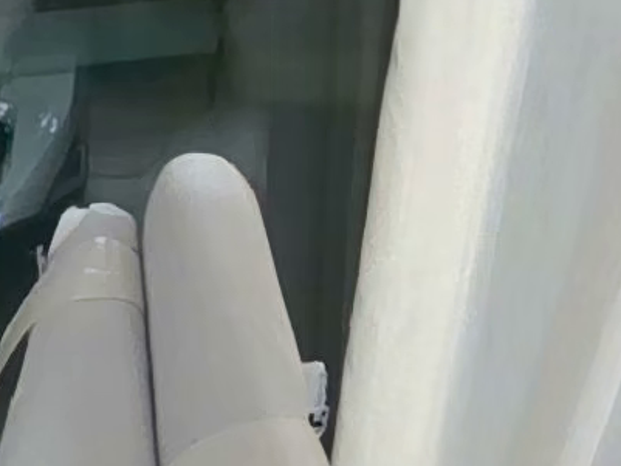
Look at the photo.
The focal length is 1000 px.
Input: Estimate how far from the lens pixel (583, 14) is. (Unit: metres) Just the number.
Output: 0.753
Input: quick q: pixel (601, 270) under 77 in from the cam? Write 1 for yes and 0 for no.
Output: 1
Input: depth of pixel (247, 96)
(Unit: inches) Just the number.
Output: 35.4
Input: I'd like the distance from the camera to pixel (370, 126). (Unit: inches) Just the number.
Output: 36.4
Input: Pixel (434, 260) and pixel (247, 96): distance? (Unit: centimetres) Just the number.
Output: 22.1
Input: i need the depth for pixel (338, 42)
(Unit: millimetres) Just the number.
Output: 880
